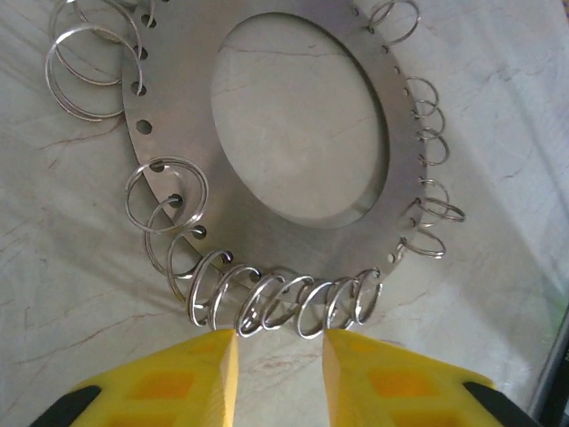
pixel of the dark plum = dark plum not found
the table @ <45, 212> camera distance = 3in
